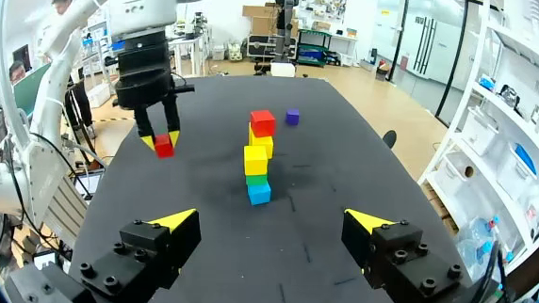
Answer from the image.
<question>Pulled directly away from the camera, would the purple cube at [292, 119] lead the way ahead of the blue cube at [258, 192]?</question>
<answer>yes</answer>
<question>Would `dist(the purple cube at [292, 119]) < dist(the blue cube at [258, 192])` evaluate to true, with dist measured from the camera?</question>
<answer>no</answer>
